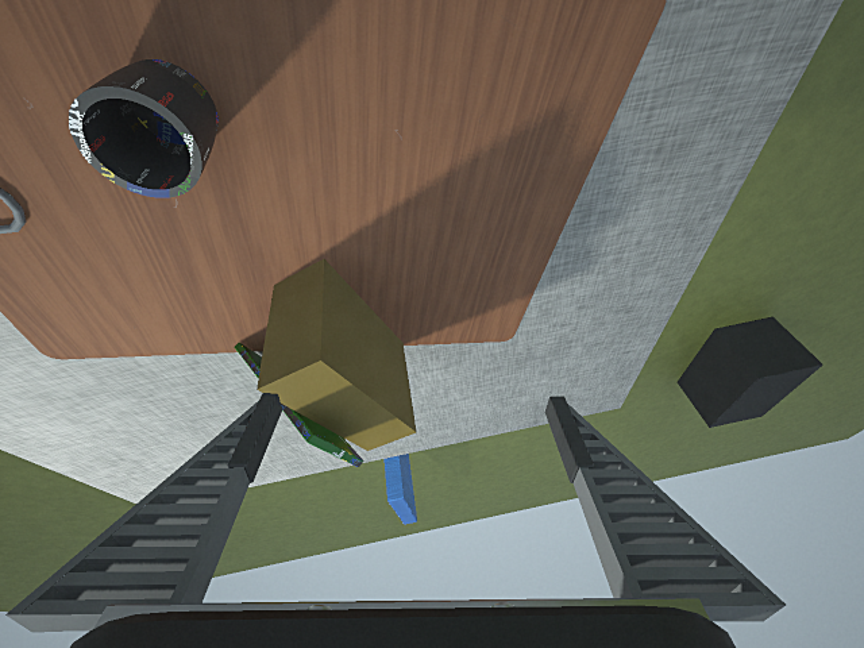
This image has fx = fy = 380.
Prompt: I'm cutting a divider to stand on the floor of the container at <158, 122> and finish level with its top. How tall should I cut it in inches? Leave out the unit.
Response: 1.7

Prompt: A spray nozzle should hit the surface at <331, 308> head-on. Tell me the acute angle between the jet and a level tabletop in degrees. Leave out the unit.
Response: 0

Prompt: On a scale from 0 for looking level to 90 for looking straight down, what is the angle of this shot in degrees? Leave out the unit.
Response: 41

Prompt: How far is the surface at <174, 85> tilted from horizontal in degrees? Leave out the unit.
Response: 88

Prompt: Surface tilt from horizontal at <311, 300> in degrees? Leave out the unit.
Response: 90

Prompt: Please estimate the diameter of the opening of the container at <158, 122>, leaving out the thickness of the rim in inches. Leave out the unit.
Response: 1.5

